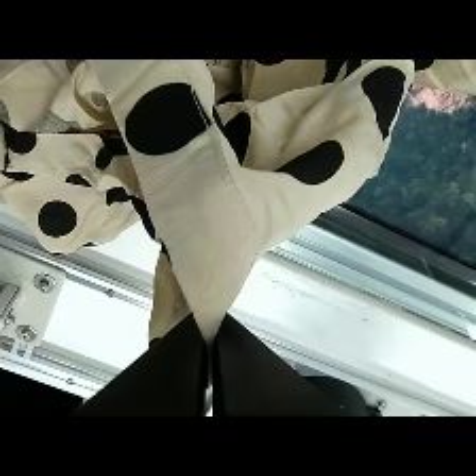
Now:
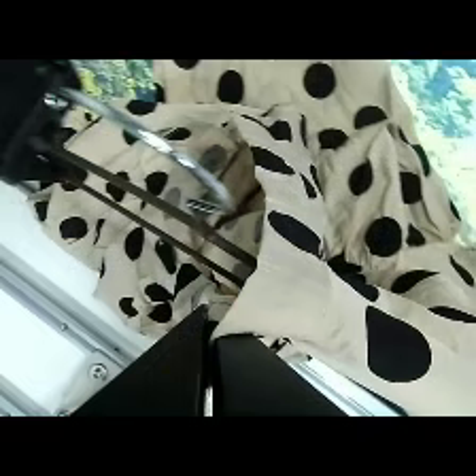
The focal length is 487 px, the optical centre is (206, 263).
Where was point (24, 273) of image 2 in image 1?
out of view
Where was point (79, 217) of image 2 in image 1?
out of view
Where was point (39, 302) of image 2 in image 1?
out of view
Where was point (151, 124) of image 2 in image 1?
out of view
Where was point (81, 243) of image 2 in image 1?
out of view
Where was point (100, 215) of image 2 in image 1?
out of view
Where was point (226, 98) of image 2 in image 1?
out of view
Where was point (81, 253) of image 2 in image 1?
out of view
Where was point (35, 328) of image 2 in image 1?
out of view
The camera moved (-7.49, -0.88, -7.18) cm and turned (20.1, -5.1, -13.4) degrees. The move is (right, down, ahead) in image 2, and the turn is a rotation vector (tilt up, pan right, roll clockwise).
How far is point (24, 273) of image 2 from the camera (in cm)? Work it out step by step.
Match in image 1: out of view, so can't triangulate
Depth by eye ≈ 51.2 cm
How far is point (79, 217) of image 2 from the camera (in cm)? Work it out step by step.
Match in image 1: out of view, so can't triangulate
Depth by eye ≈ 45.5 cm
